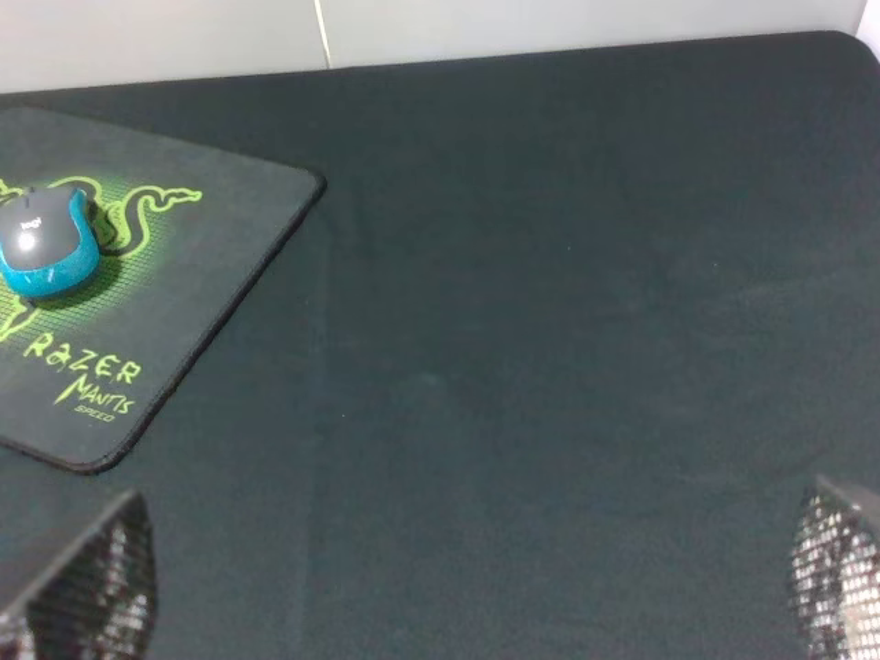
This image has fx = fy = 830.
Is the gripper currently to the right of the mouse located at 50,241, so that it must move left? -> Yes.
